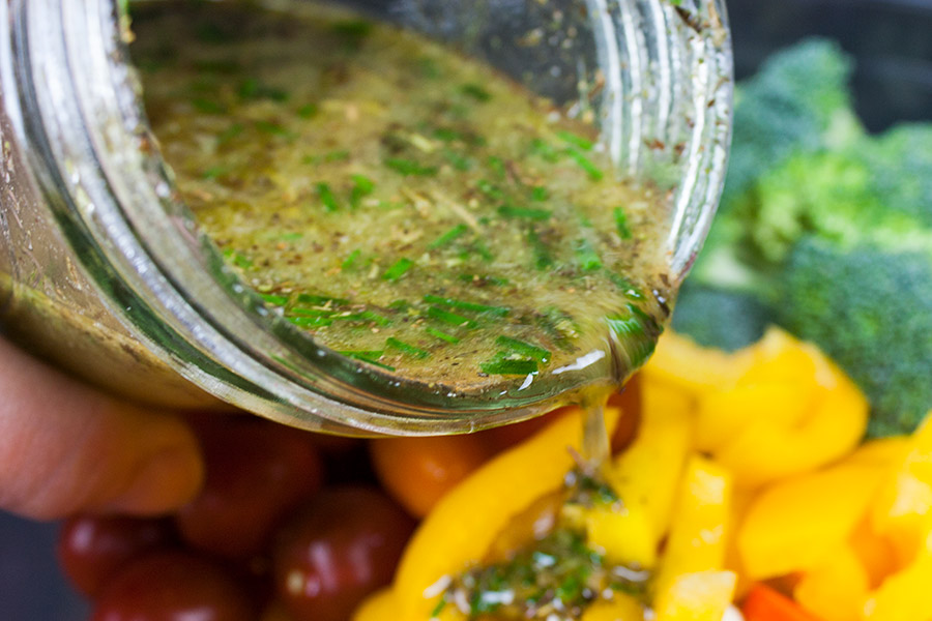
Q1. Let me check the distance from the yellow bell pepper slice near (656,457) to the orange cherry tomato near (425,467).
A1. 3.2 cm

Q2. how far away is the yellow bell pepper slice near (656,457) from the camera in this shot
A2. 16.4 cm

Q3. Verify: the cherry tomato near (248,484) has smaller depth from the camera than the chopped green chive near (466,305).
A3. no

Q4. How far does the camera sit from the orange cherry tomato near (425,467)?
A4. 17.1 cm

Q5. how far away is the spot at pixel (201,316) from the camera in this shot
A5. 11.9 cm

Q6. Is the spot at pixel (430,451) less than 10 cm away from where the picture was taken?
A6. no

